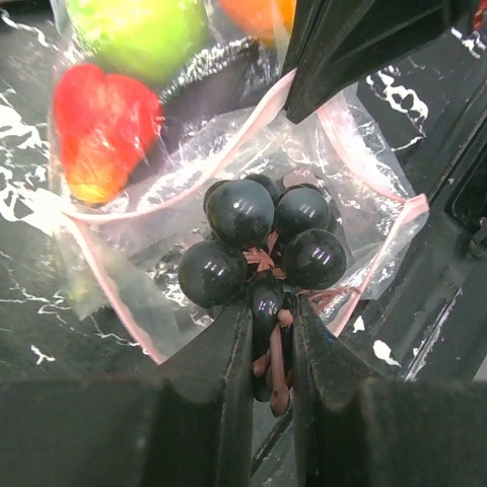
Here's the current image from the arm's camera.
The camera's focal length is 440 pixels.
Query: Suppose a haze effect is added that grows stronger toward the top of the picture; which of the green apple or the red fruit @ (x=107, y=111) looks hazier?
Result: The green apple
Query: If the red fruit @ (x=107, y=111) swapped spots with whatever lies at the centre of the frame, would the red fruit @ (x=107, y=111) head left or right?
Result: Right
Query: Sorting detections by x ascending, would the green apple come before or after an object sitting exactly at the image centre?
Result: Before
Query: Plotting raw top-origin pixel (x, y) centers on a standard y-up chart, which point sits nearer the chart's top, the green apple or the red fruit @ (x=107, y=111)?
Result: The red fruit
